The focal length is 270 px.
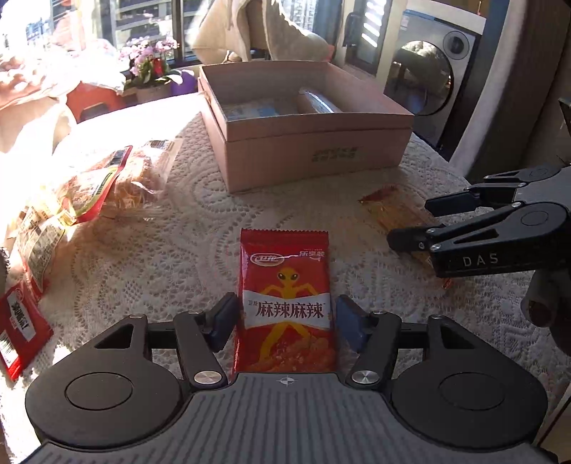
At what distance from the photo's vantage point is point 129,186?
0.181 m

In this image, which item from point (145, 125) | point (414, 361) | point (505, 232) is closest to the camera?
point (505, 232)

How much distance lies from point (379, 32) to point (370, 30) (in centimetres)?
13.2

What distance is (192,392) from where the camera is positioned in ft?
0.182

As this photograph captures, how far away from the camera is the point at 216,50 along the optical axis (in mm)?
1539

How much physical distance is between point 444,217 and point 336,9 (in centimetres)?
258.5

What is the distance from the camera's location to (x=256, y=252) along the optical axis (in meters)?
0.158

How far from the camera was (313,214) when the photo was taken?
0.725 ft

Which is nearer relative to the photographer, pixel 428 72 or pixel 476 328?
pixel 476 328

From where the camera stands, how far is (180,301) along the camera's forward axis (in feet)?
0.523

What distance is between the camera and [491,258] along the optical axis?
0.102m

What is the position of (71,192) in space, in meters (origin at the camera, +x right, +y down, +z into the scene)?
(-0.178, -0.035, 0.165)

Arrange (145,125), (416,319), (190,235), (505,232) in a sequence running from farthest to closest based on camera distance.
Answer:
1. (145,125)
2. (190,235)
3. (416,319)
4. (505,232)

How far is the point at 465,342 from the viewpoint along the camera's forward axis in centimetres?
6.8

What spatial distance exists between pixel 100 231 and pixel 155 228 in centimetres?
5.4

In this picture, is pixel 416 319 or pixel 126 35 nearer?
pixel 416 319

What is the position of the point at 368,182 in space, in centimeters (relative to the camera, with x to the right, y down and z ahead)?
(8.4, -5.4, 25.9)

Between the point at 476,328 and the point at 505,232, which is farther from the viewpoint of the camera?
the point at 476,328

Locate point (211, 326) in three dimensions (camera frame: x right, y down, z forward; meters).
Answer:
(-0.028, 0.034, 0.092)

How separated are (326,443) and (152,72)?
79.13 inches

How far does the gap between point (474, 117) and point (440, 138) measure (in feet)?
2.466

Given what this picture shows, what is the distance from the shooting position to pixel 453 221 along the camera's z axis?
23.6 cm

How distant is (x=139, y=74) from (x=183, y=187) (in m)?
1.819
